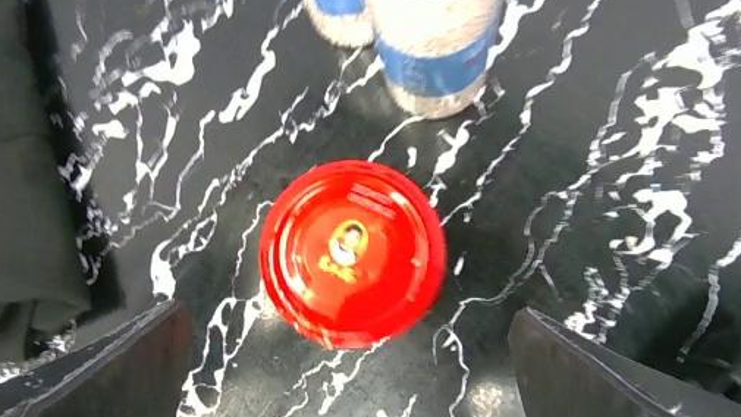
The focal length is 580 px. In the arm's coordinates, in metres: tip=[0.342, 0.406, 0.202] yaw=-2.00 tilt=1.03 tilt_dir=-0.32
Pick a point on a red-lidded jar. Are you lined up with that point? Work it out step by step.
Red-lidded jar: at (352, 243)
Spot straight below the gripper: (371, 323)
Offset right in the image ≈ -0.005 m
Offset up in the image ≈ 0.028 m
Image right, in the arm's axes = (cos(yaw), sin(yaw)) = (cos(-2.00), sin(-2.00)) = (-0.416, -0.909)
Image up, in the arm's axes = (-sin(yaw), cos(yaw)) = (0.909, -0.416)
Move = offset right × image right + offset up × image up = -0.005 × (-0.416, -0.909) + 0.028 × (0.909, -0.416) = (0.028, -0.007) m
New position = tip + move = (0.342, 0.406) + (0.028, -0.007) = (0.370, 0.399) m
Distance to move = √(0.028² + (-0.007)²) = 0.029 m
Lined up (within 0.02 m)? 0.029 ≥ 0.02, so no
